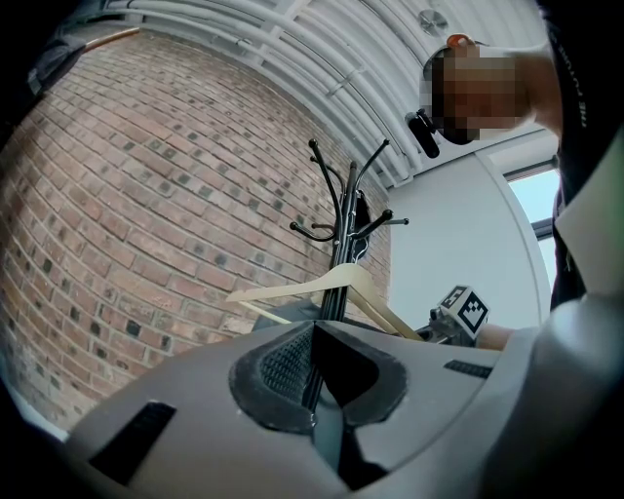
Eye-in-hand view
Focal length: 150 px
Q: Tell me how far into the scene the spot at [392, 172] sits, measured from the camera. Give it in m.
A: 1.241 metres
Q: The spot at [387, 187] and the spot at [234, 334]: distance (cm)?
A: 194.0 centimetres
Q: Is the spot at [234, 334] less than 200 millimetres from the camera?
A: no
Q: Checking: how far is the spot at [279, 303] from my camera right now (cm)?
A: 51.5 centimetres
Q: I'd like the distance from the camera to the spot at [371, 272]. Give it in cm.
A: 96.5 centimetres
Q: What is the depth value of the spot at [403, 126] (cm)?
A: 107.9 centimetres
